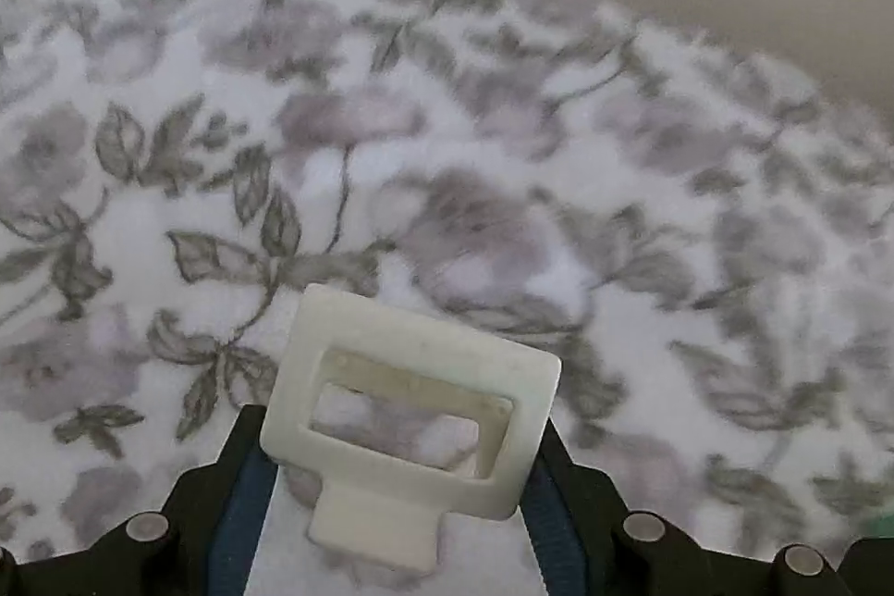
Width-wise, the white clip comes in at 5 cm.
The depth of the white clip is 10 cm.
